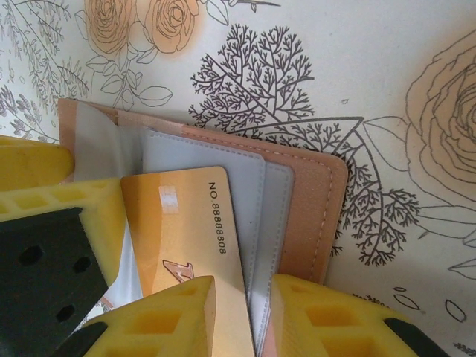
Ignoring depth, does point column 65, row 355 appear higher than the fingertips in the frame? No.
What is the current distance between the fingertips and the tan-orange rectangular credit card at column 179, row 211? My estimate: 1.4 inches.
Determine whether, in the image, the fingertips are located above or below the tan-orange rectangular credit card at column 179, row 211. The fingertips appear below the tan-orange rectangular credit card at column 179, row 211 in the image.
